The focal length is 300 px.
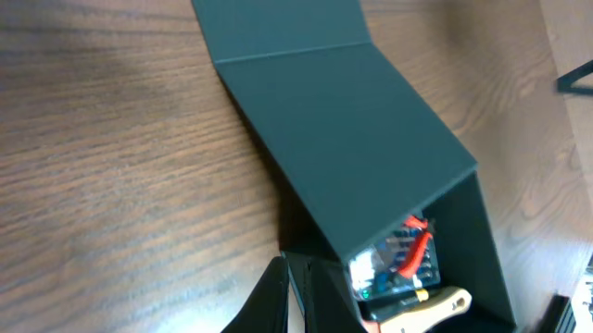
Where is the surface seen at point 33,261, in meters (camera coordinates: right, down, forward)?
(-0.152, 0.054, 0.171)

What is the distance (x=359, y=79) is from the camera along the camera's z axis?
30.4cm

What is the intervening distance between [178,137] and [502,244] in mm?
517

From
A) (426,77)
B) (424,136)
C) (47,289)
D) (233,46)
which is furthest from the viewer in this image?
(426,77)

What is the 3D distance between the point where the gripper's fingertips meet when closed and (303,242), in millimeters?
165

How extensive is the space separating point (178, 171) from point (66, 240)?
0.078 meters

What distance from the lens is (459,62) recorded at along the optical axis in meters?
0.468

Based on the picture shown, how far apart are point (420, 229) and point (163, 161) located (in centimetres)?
27.2

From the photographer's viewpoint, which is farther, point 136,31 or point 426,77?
point 426,77

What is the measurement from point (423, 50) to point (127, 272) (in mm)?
428

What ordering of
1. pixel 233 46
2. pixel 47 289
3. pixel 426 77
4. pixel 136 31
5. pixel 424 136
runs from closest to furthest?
pixel 47 289
pixel 136 31
pixel 233 46
pixel 424 136
pixel 426 77

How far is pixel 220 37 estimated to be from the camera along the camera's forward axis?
0.249 meters

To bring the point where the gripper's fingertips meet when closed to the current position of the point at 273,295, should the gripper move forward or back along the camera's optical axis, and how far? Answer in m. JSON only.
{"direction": "back", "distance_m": 0.028}

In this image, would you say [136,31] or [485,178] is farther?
[485,178]

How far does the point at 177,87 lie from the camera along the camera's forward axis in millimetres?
225

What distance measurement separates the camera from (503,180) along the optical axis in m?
0.511

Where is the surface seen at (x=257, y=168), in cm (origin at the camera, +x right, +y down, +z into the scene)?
(-3.5, 0.1, 25.6)

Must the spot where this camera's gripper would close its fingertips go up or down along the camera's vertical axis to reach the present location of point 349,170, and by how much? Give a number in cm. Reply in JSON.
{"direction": "up", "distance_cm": 3.1}

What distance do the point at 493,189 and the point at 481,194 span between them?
22.5cm

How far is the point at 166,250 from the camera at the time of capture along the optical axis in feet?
0.688

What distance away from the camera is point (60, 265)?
0.581 ft

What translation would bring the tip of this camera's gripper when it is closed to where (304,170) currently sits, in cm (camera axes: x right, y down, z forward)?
(0.5, -3.1, 12.3)

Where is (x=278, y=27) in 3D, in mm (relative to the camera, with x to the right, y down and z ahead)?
(-19, -132, 282)

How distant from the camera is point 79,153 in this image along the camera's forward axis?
0.188 m

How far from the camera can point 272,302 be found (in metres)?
0.064

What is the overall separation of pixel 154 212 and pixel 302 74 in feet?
0.565

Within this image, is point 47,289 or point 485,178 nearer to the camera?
point 47,289
